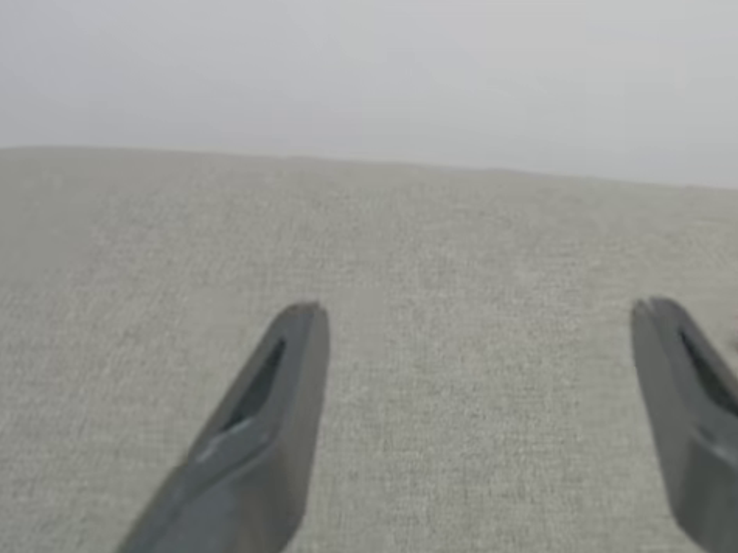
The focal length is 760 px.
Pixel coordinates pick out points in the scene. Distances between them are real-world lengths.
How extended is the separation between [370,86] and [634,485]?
1.358 feet

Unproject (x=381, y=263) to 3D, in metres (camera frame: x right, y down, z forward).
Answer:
(0.006, -0.007, 0.362)

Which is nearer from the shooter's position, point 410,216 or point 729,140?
point 410,216

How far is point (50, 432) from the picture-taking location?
0.924ft

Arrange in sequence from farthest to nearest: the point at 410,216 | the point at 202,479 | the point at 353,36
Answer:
the point at 353,36, the point at 410,216, the point at 202,479

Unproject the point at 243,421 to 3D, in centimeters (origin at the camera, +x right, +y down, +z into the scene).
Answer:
(-1.3, 1.6, 8.7)

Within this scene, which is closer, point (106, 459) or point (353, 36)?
point (106, 459)

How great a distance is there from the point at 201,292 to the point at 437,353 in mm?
108

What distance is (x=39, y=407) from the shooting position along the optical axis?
292mm

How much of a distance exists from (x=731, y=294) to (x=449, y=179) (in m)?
0.171

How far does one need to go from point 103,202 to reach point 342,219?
123 mm

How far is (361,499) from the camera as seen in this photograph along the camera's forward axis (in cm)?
25.5

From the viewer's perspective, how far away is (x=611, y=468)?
26.1 centimetres

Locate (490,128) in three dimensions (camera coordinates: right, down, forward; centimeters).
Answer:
(9.8, -12.2, 61.2)

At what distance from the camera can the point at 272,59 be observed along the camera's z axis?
58.2cm

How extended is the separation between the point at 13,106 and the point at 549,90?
16.21 inches

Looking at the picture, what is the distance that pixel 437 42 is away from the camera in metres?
0.573

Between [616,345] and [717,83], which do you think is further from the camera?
[717,83]

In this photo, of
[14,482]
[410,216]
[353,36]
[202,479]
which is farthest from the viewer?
[353,36]

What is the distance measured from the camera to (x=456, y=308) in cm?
33.2

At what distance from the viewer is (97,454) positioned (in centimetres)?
27.2

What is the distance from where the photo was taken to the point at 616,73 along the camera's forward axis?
58.4 cm

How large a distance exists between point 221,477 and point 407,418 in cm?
20.5
